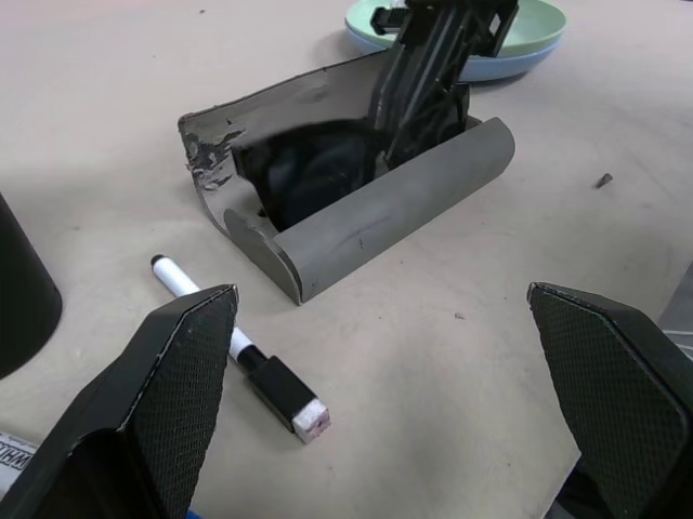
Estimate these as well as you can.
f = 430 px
Q: Quick one: depth of the light blue plate @ (509, 66) (cm)? No need to be exact. Digits only.
A: 33
Q: Quick one: depth of pixel (275, 100) (cm)? No need to be exact. Digits only.
A: 22
Q: Quick one: depth of pixel (123, 251) (cm)? No need to be exact. Digits only.
A: 21
Q: Quick one: depth of pixel (347, 436) (cm)? No need to be exact. Digits only.
A: 15
